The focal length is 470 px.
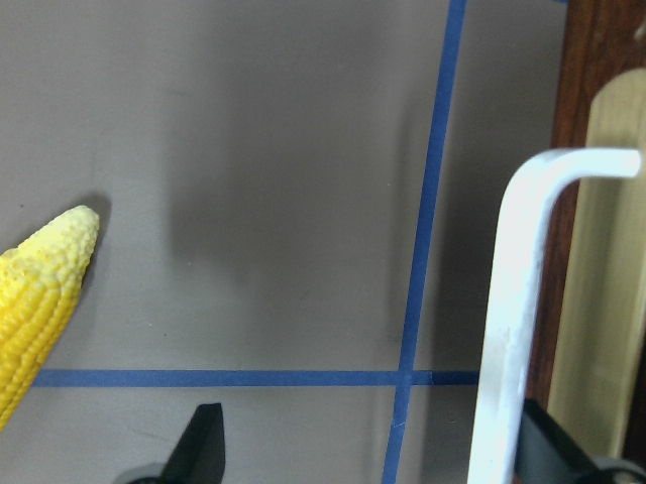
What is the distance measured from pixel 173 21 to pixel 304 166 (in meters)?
0.10

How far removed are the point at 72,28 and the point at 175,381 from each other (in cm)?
18.8

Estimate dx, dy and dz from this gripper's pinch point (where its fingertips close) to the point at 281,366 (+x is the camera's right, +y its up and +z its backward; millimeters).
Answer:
(-39, -15, -116)

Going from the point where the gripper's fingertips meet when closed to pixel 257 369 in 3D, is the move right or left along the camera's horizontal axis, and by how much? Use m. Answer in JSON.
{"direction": "left", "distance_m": 0.052}

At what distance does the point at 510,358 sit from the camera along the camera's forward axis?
13.4cm

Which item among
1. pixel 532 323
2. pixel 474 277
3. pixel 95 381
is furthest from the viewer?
pixel 474 277

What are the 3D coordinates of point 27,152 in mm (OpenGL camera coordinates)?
(-144, 44, -226)

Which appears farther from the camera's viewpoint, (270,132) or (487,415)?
(270,132)

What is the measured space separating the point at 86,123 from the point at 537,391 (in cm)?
25.2

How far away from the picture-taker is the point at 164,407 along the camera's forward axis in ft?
0.87

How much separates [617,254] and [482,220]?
0.431 feet

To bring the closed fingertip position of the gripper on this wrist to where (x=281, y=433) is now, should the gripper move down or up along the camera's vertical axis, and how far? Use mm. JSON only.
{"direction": "down", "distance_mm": 58}

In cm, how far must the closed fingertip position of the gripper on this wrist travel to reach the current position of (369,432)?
15.3

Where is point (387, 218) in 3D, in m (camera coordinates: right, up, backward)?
(0.036, 0.015, -0.274)

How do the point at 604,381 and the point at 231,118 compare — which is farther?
the point at 231,118

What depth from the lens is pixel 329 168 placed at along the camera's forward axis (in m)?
0.26

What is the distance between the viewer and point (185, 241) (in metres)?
0.25

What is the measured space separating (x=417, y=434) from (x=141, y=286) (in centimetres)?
19.7

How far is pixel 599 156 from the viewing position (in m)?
0.14

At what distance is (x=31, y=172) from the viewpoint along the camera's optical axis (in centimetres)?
22.8

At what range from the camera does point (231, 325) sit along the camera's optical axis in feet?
0.87

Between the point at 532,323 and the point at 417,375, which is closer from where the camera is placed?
the point at 532,323

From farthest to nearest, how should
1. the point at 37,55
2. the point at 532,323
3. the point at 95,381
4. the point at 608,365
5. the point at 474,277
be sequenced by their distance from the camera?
the point at 474,277
the point at 95,381
the point at 37,55
the point at 608,365
the point at 532,323

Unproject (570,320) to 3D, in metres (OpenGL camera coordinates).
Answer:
(0.094, -0.029, -0.180)

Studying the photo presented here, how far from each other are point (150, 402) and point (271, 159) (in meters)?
0.15

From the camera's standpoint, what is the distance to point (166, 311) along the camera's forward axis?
0.26 metres

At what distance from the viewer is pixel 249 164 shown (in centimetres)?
25.1
